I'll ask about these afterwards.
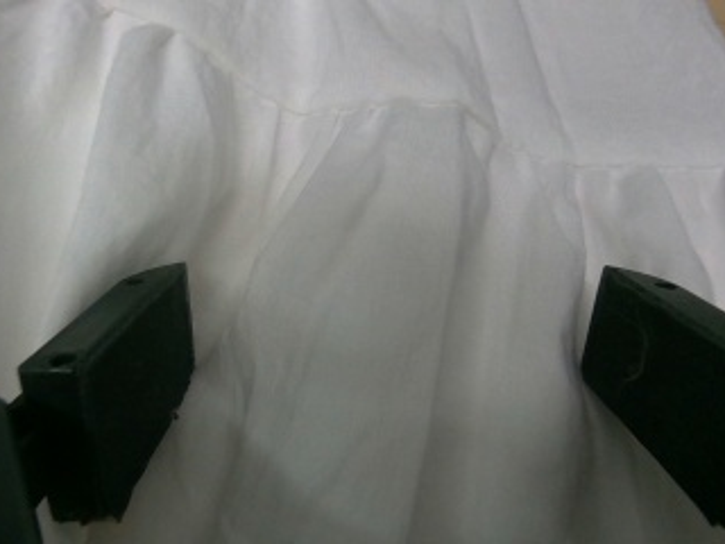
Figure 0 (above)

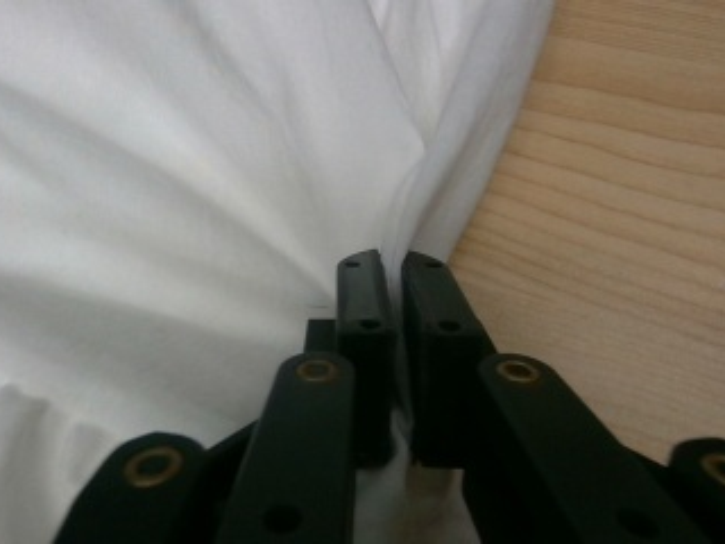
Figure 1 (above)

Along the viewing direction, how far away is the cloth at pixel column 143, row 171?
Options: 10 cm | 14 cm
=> 14 cm
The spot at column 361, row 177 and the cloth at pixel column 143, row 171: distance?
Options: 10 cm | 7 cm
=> 7 cm
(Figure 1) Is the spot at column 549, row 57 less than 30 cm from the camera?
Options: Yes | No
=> Yes
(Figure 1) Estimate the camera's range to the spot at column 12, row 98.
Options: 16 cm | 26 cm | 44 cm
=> 16 cm
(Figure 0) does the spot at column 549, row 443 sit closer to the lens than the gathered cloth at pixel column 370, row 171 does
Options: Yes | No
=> Yes
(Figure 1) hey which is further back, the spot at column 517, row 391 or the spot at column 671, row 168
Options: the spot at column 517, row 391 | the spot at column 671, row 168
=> the spot at column 671, row 168
